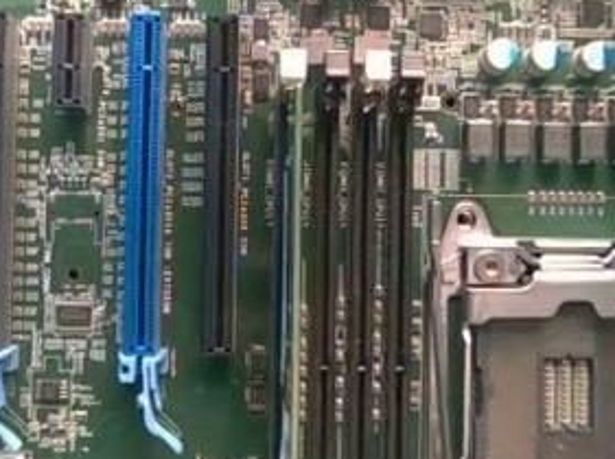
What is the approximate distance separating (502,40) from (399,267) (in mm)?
69

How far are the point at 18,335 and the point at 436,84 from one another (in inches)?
5.34

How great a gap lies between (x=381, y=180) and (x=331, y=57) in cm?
3.9

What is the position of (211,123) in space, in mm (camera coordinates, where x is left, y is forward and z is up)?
(26, 232, 29)

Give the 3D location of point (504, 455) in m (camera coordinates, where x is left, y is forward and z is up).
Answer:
(-0.054, 0.243, -0.062)

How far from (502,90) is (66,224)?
127 millimetres

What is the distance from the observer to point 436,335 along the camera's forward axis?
0.786 ft

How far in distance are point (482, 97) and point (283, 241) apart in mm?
69

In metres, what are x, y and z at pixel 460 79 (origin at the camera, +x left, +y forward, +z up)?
(-0.043, 0.243, 0.043)

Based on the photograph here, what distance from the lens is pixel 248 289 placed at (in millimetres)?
240

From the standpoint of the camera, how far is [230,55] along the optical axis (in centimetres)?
23.0

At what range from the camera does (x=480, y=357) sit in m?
0.242

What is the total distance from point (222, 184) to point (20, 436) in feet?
0.290

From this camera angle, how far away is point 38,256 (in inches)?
9.27

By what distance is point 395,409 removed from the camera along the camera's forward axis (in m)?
0.242

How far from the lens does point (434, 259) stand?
0.237 meters

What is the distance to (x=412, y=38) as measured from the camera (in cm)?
24.2

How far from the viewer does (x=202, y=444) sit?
0.240 meters
